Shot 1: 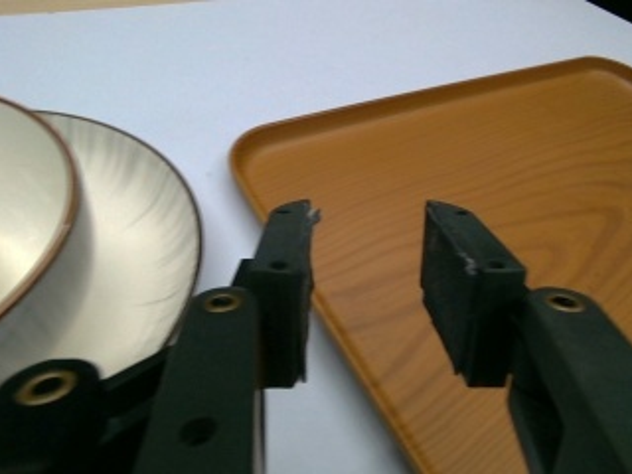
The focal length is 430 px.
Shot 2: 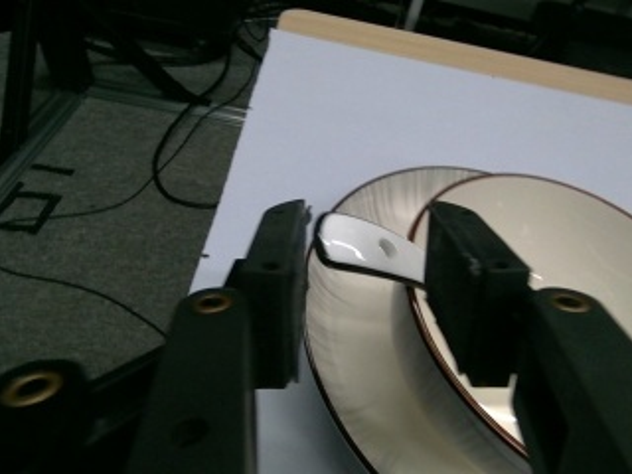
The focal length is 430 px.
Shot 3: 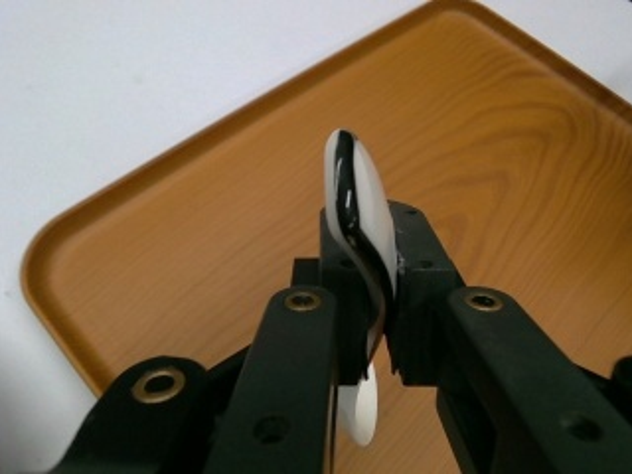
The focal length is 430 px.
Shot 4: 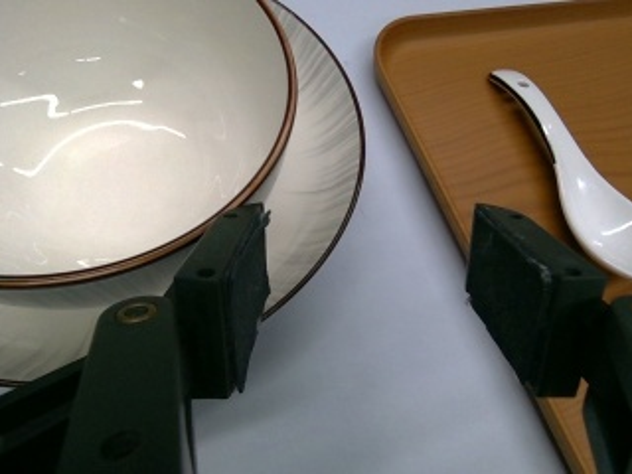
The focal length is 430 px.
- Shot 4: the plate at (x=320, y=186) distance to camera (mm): 170
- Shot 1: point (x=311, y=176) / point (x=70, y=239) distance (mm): 140
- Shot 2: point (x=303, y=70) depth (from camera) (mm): 329
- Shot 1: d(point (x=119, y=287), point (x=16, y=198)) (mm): 49
